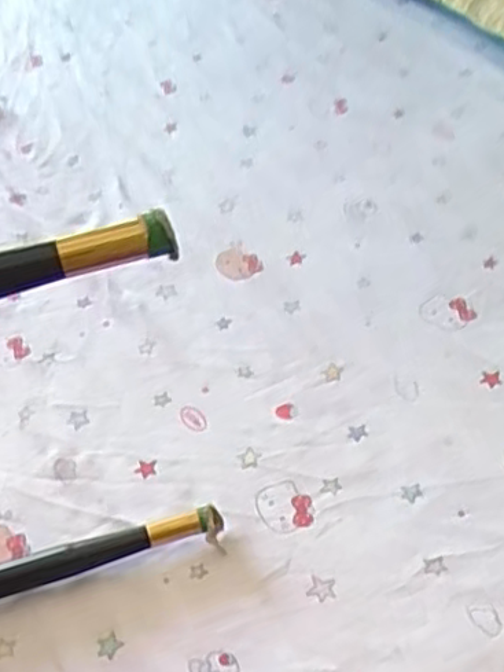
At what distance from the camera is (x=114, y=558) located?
0.71 meters

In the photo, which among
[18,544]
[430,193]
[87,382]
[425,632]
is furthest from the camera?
[430,193]

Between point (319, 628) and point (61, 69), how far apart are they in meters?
0.93

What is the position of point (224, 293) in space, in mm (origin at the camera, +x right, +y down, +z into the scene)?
(-31, -46, 923)

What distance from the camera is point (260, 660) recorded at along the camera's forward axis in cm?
64.8

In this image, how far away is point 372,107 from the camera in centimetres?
110.6

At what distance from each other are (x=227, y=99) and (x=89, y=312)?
0.40 meters

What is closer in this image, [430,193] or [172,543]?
[172,543]

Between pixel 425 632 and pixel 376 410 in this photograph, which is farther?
pixel 376 410

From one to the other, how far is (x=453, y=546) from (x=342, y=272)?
1.142ft

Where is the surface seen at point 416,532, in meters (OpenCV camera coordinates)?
(0.145, 0.174, 0.712)

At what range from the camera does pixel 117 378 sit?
845 mm

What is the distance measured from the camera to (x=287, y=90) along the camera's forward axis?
1.15 m

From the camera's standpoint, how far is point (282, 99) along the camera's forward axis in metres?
1.14

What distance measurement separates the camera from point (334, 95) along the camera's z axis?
113.1 centimetres

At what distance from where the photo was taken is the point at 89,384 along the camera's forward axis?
2.778 ft

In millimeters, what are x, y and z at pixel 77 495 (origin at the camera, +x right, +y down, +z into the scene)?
(-165, 152, 763)

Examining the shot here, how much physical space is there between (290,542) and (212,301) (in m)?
0.31

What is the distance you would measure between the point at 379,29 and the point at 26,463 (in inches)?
32.04

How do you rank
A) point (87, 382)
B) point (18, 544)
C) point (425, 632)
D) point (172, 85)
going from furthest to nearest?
point (172, 85)
point (87, 382)
point (18, 544)
point (425, 632)

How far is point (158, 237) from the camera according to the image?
0.44 meters

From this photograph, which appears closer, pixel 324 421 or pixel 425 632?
pixel 425 632

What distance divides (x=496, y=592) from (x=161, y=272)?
0.50 metres
